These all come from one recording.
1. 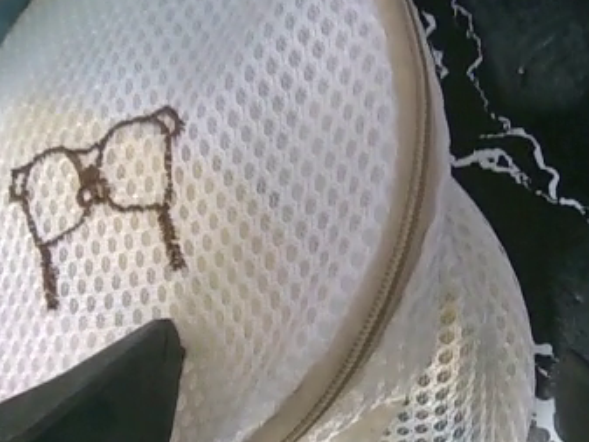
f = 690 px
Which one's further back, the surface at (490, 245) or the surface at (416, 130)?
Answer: The surface at (490, 245)
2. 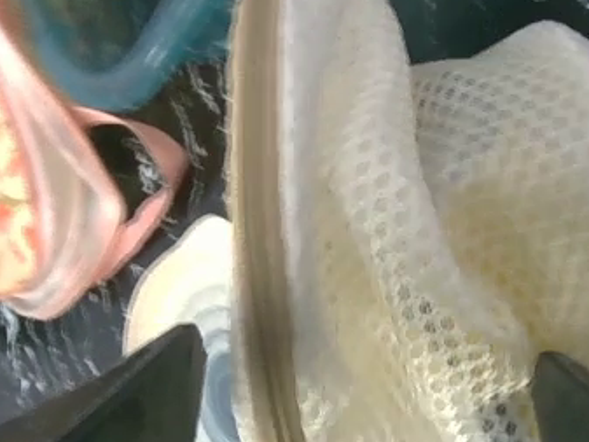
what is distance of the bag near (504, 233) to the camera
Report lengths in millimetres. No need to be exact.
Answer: 167 millimetres
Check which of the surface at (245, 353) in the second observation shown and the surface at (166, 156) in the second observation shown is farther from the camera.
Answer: The surface at (166, 156) in the second observation shown
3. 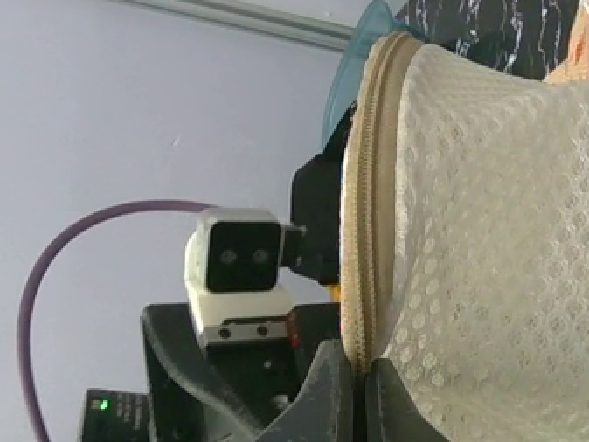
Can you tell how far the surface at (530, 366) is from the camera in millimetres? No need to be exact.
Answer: 144 millimetres
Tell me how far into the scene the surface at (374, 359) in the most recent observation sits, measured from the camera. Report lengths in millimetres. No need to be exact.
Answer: 125 millimetres
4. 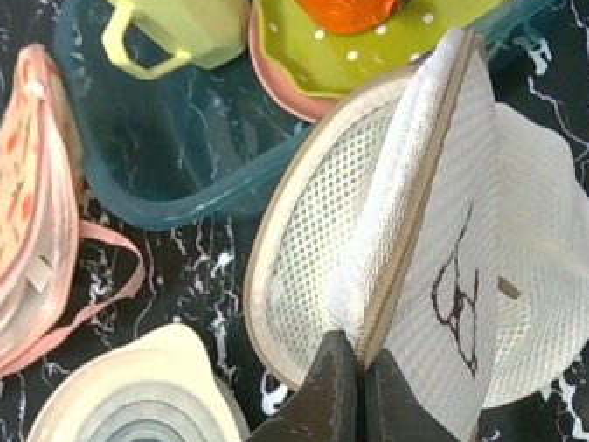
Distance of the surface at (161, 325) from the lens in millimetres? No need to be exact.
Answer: 506 millimetres
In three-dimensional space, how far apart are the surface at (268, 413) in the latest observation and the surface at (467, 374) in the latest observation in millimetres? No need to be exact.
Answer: 293 millimetres
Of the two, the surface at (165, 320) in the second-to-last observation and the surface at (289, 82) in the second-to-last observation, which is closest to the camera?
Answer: The surface at (165, 320) in the second-to-last observation
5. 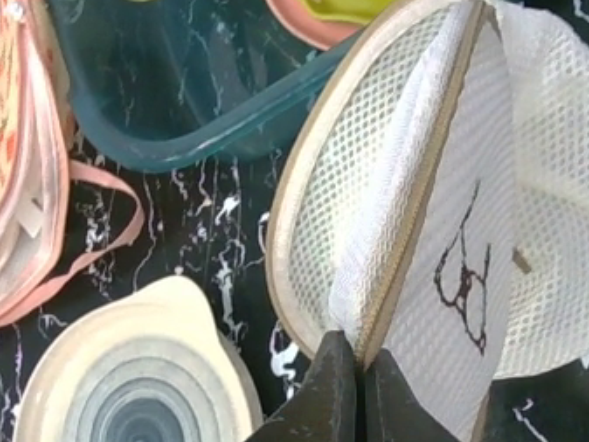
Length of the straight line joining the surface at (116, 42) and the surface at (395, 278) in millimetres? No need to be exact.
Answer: 439 millimetres
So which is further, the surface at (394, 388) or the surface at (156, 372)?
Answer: The surface at (156, 372)
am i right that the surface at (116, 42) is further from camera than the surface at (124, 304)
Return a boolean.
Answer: True
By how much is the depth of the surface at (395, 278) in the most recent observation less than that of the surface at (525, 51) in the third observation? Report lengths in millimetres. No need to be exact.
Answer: 491 millimetres
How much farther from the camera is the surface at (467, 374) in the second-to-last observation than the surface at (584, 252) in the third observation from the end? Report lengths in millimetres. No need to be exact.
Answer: 24 millimetres
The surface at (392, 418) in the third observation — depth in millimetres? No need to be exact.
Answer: 94 millimetres
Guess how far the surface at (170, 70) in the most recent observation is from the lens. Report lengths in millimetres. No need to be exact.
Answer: 508 millimetres
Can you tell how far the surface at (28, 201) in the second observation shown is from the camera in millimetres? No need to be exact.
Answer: 483 millimetres
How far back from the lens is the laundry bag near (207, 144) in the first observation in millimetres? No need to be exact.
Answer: 155 millimetres
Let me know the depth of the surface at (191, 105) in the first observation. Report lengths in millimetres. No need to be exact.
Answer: 158 millimetres
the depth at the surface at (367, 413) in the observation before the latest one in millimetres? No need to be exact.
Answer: 100 millimetres
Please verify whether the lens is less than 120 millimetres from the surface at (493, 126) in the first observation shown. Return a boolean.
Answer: False
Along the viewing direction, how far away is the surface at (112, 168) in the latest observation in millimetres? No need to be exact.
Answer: 513 millimetres
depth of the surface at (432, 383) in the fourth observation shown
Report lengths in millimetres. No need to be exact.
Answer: 153 millimetres
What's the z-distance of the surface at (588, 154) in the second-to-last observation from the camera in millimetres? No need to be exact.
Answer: 402 millimetres
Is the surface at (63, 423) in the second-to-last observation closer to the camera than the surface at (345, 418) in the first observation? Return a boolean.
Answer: False
